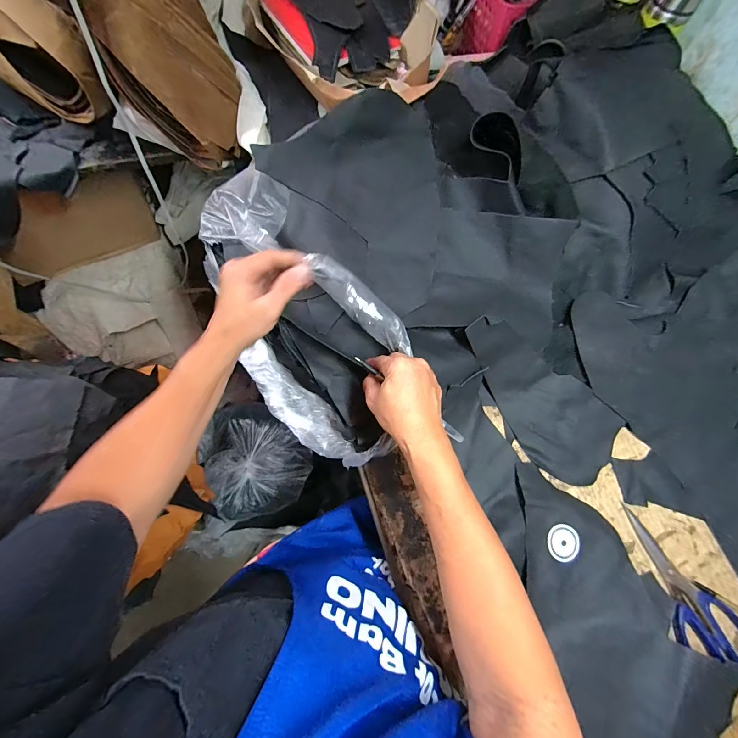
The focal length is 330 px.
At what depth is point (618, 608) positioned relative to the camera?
1.216 ft

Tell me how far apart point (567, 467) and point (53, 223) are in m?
1.102

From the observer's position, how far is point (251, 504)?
943mm

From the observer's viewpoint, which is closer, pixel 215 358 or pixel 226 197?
pixel 215 358

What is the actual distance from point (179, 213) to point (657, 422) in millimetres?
1118

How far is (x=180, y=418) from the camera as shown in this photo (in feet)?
1.021

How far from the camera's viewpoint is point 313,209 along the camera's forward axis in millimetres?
454

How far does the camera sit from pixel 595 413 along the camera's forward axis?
0.447 meters

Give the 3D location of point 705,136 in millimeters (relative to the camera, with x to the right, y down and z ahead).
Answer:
(446, -308, 442)

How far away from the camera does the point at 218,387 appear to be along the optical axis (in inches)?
13.04

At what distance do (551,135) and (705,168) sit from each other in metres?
0.207

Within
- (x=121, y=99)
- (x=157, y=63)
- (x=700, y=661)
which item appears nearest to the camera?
(x=700, y=661)

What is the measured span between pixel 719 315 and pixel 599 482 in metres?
0.307

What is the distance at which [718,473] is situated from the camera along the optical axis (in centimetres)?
42.7

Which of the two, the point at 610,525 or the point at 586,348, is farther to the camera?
the point at 586,348

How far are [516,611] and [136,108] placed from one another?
77.6 cm

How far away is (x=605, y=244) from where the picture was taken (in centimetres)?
46.0

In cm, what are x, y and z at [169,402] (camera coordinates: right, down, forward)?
(-18.3, 3.1, 30.6)

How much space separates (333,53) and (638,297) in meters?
0.555

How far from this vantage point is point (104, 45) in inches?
17.37

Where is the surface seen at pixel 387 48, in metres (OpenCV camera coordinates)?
(0.027, -0.469, 0.488)

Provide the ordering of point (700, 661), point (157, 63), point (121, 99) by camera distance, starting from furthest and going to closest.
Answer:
point (121, 99), point (157, 63), point (700, 661)

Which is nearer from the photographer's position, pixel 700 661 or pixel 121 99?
pixel 700 661
